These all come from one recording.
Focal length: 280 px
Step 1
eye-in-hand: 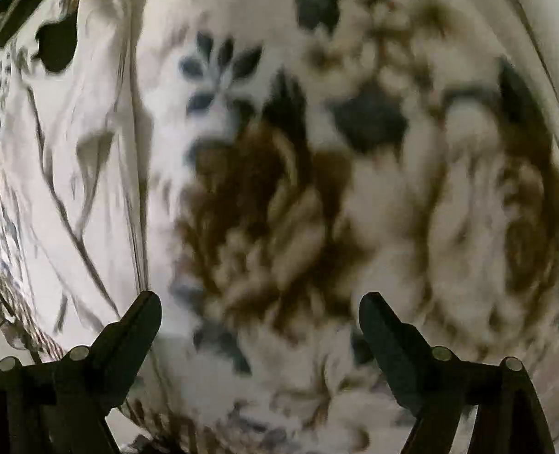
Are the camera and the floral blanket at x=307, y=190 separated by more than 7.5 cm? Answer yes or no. Yes
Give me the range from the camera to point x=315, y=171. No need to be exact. I'd say 18 cm.
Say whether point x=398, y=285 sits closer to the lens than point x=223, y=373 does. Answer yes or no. Yes
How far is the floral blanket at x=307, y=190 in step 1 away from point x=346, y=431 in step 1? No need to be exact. I'd say 25 cm.
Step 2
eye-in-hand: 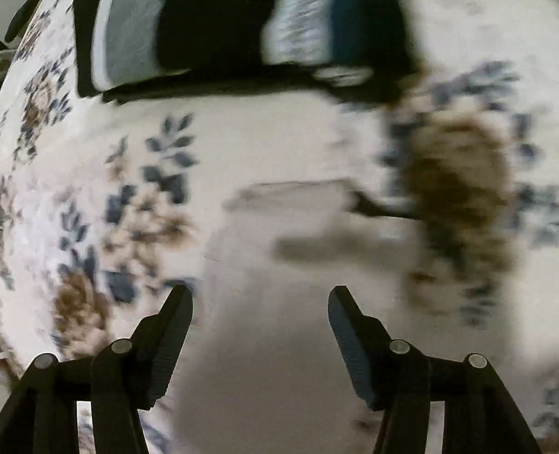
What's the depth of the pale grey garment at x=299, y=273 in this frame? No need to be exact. 24 cm.
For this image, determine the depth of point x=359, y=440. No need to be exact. Roughly 22 cm.
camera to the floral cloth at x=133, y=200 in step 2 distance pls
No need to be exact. Maybe 28 cm.
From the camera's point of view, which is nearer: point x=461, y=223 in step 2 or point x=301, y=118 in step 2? That's point x=461, y=223 in step 2.
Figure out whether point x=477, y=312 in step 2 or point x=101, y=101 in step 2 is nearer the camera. It looks like point x=477, y=312 in step 2 is nearer.
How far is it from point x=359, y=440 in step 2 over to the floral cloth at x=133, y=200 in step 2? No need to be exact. Just about 36 cm.
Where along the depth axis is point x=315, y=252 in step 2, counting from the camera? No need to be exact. Close to 24 cm.
